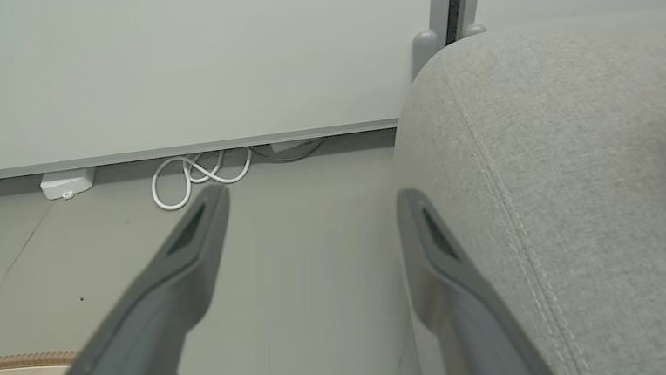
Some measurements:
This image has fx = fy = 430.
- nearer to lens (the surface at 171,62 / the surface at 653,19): surface at 653,19
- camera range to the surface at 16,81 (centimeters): 66.9
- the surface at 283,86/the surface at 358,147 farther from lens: surface at 358,147
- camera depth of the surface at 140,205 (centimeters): 78.9
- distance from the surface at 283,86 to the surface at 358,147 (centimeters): 21.6
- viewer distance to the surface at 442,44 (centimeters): 70.5
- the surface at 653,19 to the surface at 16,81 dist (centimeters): 86.6
